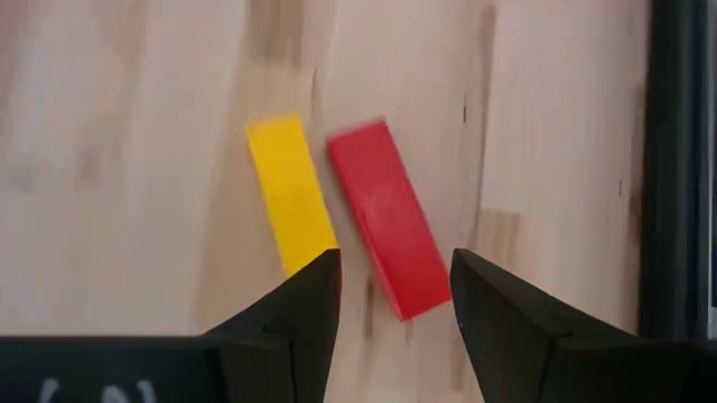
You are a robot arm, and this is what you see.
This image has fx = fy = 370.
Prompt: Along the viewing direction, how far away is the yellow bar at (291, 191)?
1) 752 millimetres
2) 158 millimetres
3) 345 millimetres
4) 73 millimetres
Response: 2

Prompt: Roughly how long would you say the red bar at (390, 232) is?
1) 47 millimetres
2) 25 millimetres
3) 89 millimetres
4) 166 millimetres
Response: 3

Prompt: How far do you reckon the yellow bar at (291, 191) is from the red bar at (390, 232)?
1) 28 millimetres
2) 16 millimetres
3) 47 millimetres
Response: 3

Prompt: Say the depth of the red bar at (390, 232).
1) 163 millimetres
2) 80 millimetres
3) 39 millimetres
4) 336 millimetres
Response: 1

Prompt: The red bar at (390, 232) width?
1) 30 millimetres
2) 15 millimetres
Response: 1

